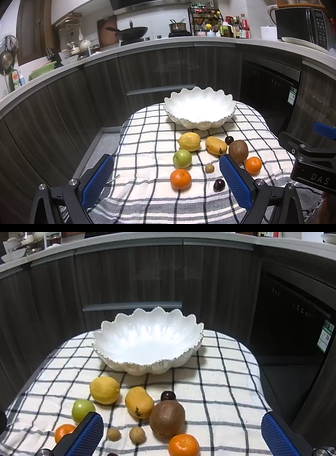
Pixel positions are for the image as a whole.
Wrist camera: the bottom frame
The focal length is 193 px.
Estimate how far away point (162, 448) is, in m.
0.28
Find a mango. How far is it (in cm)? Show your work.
Location: (139, 402)
Edges: (128, 412), (149, 395)
Size in pixels = √((149 − 128)² + (412 − 395)²) = 27 px
True size ≈ 4.8 cm
Depth = focal length × true size / size in pixels = 193 × 4.8 / 27 = 34.3 cm
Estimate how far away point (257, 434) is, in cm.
29.6
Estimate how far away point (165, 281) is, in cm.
93.2
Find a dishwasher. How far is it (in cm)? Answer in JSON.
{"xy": [297, 320], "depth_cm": 56.7}
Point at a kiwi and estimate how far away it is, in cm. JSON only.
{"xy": [167, 419], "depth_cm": 28.2}
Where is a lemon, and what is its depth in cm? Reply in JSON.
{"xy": [105, 390], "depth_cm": 33.0}
